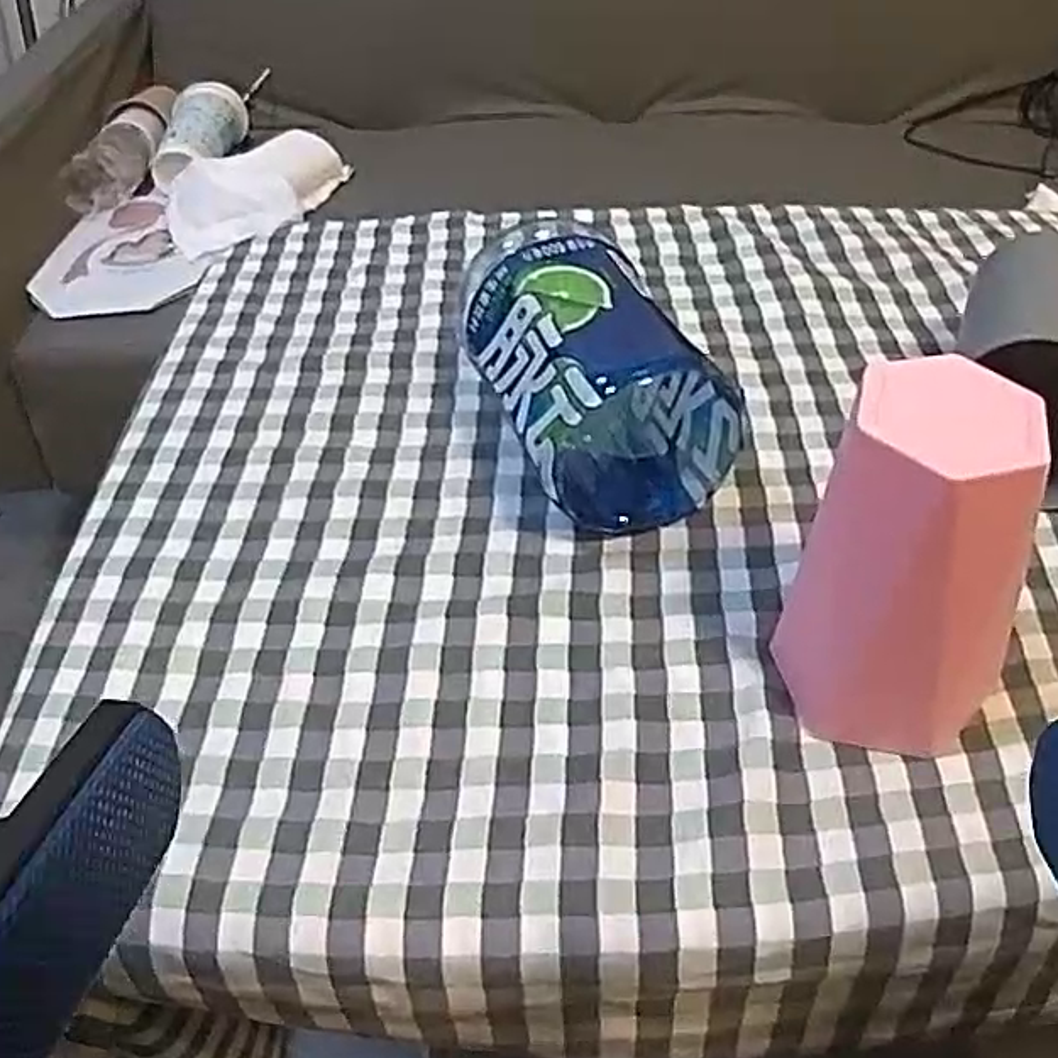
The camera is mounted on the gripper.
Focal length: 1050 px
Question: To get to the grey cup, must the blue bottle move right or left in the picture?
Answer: right

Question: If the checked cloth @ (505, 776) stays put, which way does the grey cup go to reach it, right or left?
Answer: left

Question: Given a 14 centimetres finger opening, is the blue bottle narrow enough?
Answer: yes

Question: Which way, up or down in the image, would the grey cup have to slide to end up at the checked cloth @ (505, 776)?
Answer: down

